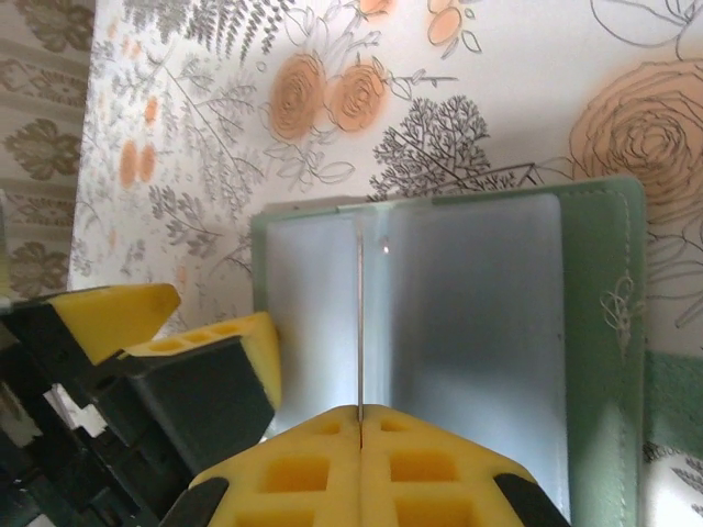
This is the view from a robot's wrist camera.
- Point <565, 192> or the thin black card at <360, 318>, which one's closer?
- The closer one is point <565, 192>.
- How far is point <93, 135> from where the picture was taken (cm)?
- Close to 41.5 cm.
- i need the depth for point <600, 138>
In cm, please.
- About 11.0 cm from the camera.
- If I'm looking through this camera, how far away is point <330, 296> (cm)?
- I'd estimate 17.1 cm.
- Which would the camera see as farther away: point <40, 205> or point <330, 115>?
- Probably point <40, 205>.
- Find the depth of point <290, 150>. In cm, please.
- Estimated at 20.0 cm.
